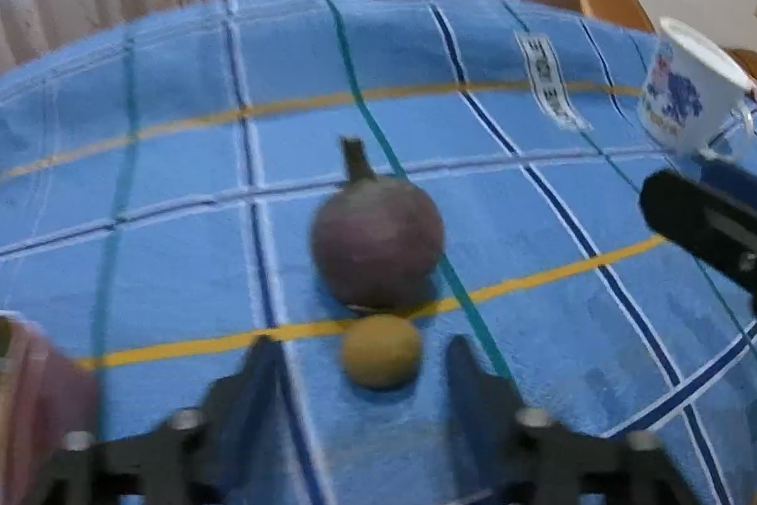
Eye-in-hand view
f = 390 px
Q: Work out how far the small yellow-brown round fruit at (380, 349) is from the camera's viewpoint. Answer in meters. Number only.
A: 0.118
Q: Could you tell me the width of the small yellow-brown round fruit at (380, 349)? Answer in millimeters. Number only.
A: 26
